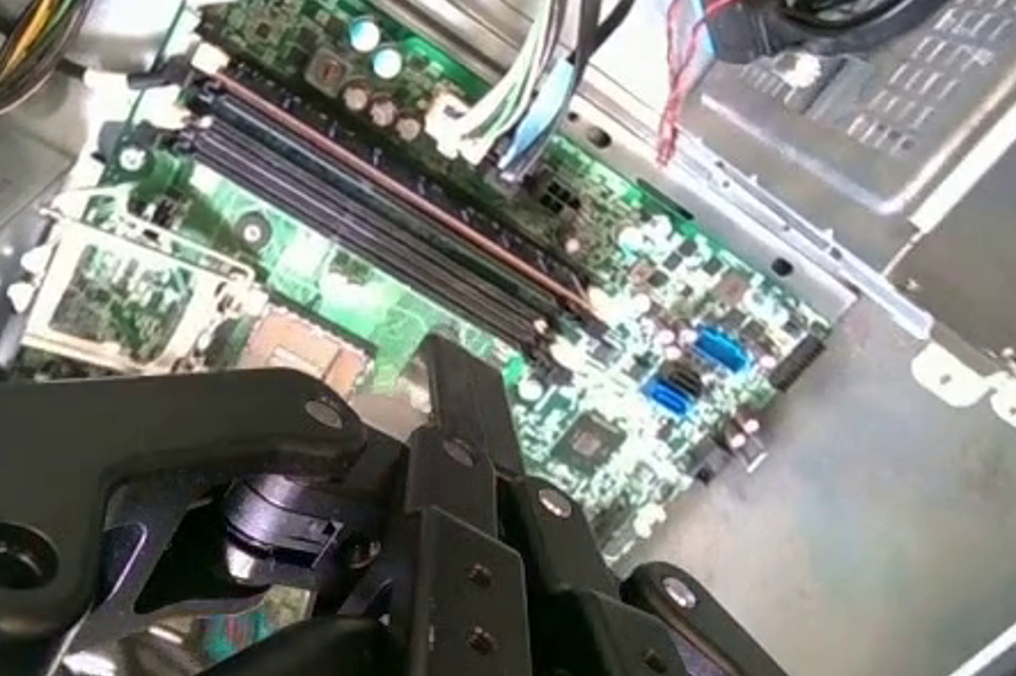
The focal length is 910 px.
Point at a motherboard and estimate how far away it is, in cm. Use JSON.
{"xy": [276, 223], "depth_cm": 30.1}
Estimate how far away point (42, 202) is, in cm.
26.7
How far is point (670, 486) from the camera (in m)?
0.361
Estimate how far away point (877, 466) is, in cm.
28.9
